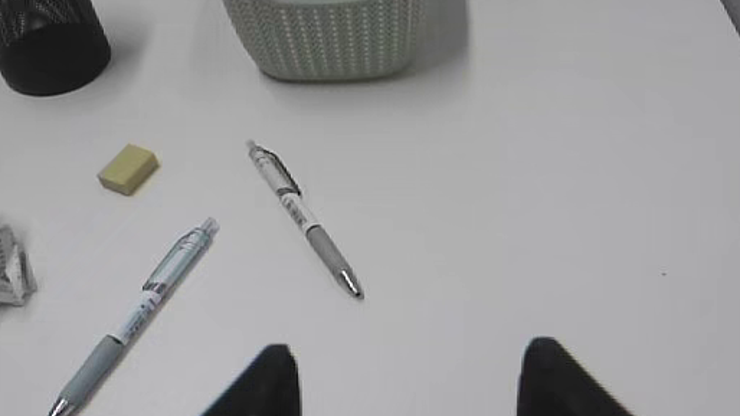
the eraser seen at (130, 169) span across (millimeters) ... 33
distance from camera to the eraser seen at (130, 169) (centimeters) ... 45
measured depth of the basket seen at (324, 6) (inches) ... 18
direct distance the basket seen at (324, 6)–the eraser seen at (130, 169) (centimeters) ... 16
